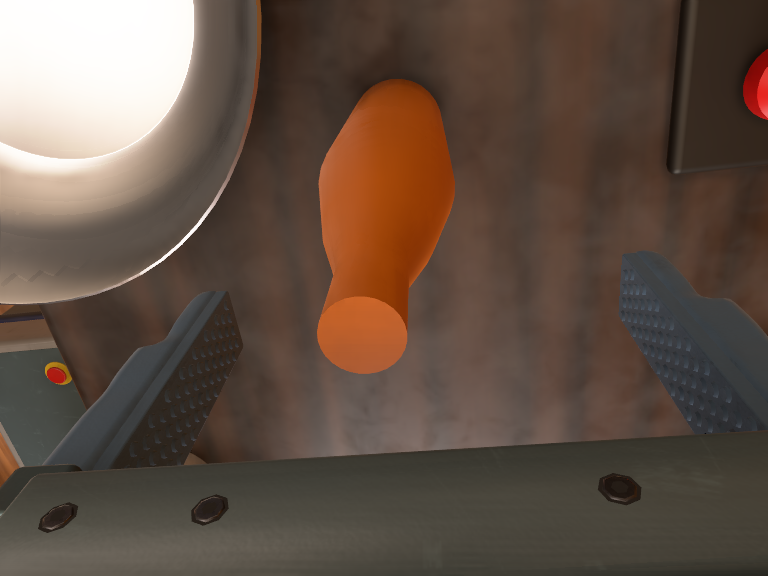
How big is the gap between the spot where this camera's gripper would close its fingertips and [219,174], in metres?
0.155

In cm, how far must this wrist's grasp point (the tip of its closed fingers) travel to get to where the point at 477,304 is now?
23.3

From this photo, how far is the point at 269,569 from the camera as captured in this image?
0.205 ft

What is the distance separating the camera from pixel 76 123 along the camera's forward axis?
0.341m

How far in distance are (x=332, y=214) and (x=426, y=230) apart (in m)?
0.029

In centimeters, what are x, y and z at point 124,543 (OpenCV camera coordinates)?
(-3.2, 3.1, 6.9)

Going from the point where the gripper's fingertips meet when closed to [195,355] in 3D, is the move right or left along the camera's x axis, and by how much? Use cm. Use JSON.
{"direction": "left", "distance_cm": 5.7}

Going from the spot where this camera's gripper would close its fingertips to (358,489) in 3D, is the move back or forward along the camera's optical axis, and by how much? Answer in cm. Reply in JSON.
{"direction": "back", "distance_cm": 9.2}

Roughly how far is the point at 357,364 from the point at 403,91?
19.4cm

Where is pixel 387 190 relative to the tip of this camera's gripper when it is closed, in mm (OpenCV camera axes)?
(-10, -33, 3)

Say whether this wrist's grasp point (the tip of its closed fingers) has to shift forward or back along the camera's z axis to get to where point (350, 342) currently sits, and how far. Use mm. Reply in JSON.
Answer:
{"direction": "back", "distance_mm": 38}

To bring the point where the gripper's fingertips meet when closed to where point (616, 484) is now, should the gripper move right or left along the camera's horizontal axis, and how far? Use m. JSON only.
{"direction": "right", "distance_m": 0.017}

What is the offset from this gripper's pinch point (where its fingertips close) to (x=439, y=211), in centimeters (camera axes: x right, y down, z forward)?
(0.7, -2.9, 2.1)

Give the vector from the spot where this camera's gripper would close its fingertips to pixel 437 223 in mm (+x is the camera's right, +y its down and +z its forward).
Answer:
(6, -25, 16)

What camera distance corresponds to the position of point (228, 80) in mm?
304

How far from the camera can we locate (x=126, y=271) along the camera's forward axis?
0.968 ft

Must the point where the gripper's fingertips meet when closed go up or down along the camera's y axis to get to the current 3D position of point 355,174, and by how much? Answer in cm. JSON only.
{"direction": "up", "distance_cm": 4.0}

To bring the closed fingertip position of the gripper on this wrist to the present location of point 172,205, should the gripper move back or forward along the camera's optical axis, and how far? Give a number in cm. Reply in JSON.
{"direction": "forward", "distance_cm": 15.1}

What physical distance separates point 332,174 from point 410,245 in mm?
53

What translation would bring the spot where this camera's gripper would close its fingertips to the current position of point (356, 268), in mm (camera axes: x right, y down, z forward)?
(-17, -9, -30)
